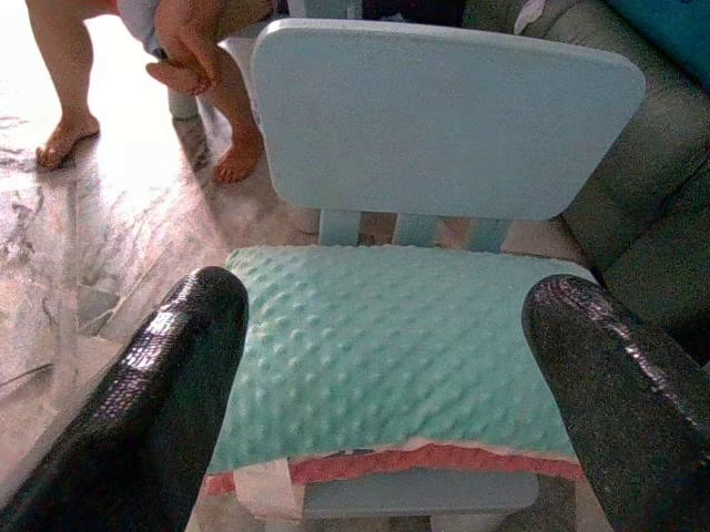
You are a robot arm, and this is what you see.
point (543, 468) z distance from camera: 471 mm
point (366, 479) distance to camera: 483 mm
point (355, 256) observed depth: 480 mm
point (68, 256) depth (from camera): 995 mm
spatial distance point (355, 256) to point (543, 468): 295 mm
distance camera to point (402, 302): 434 mm
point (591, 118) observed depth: 445 mm
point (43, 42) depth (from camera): 992 mm
